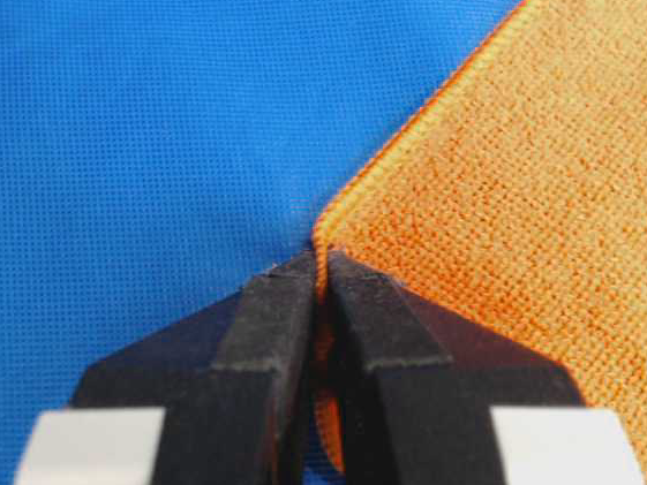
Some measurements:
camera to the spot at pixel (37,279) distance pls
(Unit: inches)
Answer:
5.9 inches
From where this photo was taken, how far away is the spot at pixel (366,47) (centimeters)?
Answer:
17.2 centimeters
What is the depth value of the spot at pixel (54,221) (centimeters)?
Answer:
15.4 centimeters
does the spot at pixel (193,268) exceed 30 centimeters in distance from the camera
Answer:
no
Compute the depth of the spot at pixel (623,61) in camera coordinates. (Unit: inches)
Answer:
7.3 inches
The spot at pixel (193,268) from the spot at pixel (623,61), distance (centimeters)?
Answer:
11.9 centimeters
